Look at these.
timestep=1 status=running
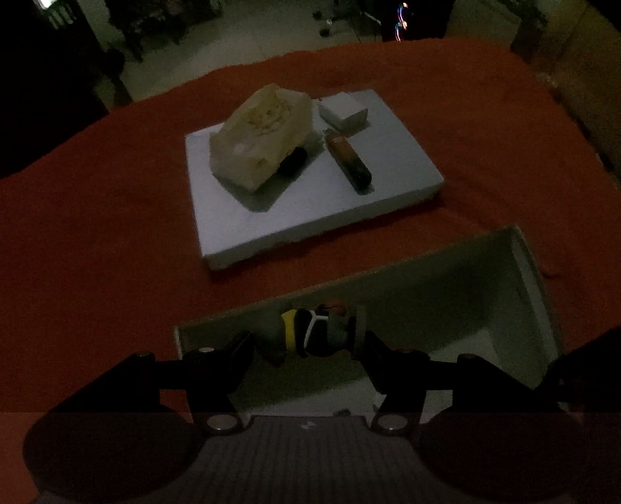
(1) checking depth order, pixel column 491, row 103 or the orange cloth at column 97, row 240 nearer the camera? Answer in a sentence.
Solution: Checking pixel column 491, row 103 against the orange cloth at column 97, row 240, the one with less depth is the orange cloth at column 97, row 240.
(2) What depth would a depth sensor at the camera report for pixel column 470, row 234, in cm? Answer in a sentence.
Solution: Seen from the camera, pixel column 470, row 234 lies at a depth of 37.7cm.
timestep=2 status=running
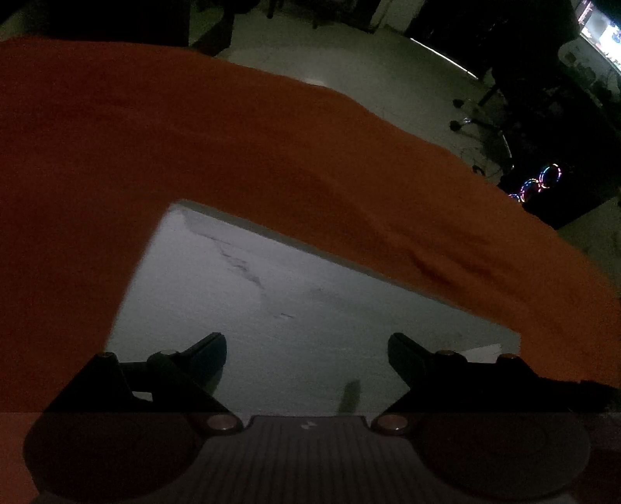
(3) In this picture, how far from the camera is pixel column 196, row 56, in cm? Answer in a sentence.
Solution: The z-distance from the camera to pixel column 196, row 56 is 30.1cm.
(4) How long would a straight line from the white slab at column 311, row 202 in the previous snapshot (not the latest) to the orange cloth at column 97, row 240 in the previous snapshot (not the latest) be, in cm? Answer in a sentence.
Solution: A straight line from the white slab at column 311, row 202 in the previous snapshot (not the latest) to the orange cloth at column 97, row 240 in the previous snapshot (not the latest) would be 36.7cm long.
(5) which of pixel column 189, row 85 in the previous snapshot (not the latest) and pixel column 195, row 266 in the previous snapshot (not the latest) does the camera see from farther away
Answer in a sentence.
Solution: As for pixel column 189, row 85 in the previous snapshot (not the latest) and pixel column 195, row 266 in the previous snapshot (not the latest), the farther away is pixel column 189, row 85 in the previous snapshot (not the latest).
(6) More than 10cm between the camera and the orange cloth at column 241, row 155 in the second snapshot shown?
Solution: yep
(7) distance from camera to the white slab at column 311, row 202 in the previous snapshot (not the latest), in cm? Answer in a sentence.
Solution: The range from the camera to the white slab at column 311, row 202 in the previous snapshot (not the latest) is 36.7cm.
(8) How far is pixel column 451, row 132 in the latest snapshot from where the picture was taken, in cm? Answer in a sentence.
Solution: The z-distance from the camera to pixel column 451, row 132 in the latest snapshot is 126.0cm.
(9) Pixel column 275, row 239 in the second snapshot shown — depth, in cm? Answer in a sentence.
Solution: The estimated depth of pixel column 275, row 239 in the second snapshot shown from the camera is 20.1cm.
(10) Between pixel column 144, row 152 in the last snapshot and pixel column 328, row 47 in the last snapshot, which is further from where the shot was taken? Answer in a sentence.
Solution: Ranking pixel column 328, row 47 in the last snapshot and pixel column 144, row 152 in the last snapshot by depth, the farther comes out as pixel column 328, row 47 in the last snapshot.
